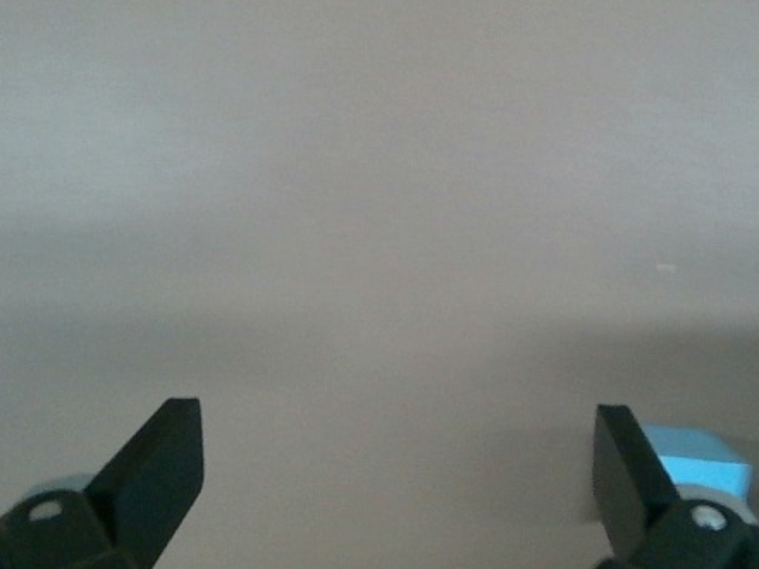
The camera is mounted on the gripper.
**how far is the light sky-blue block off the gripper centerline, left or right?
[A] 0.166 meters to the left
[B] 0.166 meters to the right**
B

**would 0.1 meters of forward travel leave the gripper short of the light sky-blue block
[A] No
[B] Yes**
B

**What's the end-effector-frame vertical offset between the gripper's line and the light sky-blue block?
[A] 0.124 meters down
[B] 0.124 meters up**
A

